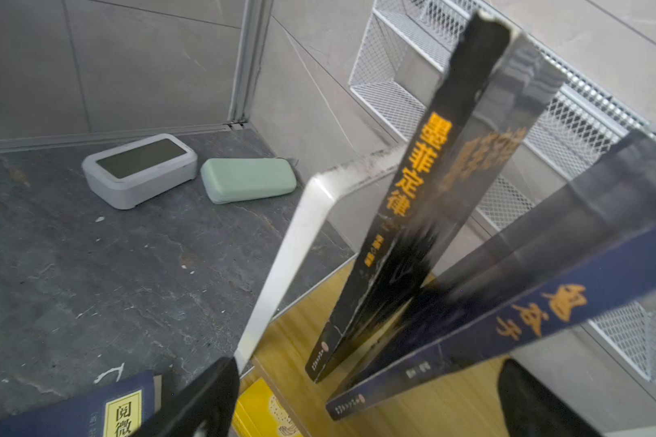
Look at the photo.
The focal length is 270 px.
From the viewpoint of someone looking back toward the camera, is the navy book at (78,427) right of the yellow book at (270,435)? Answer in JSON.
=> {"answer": "yes"}
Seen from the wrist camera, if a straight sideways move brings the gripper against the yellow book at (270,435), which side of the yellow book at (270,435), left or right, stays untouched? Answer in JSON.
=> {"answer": "left"}
